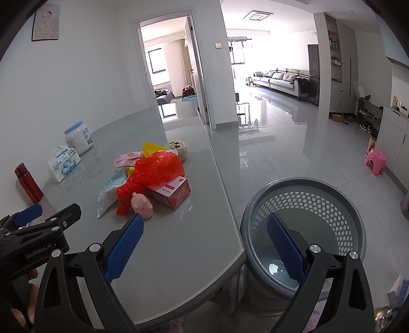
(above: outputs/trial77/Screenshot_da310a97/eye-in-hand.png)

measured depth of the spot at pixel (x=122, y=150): 550 millimeters.
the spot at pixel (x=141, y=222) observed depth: 109 millimeters.
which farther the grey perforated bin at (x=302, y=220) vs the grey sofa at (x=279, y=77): The grey sofa.
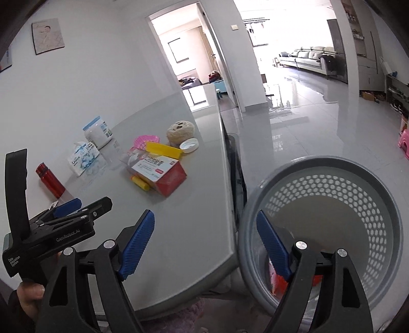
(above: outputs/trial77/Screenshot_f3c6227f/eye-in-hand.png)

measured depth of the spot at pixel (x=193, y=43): 4382 millimeters.
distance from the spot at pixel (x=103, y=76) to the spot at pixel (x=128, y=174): 1258 millimeters.
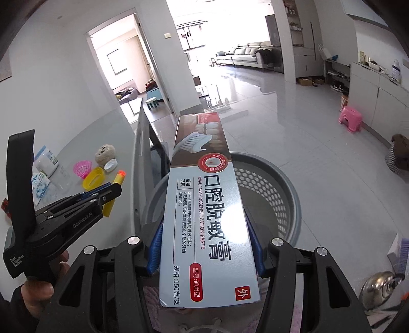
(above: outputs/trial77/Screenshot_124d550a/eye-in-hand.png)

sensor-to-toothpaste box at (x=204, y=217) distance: 92 millimeters.
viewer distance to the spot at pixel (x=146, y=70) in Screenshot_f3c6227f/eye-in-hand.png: 1704 millimeters.
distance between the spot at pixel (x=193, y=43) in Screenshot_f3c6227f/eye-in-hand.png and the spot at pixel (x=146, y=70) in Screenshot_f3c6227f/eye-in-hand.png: 4444 millimeters.
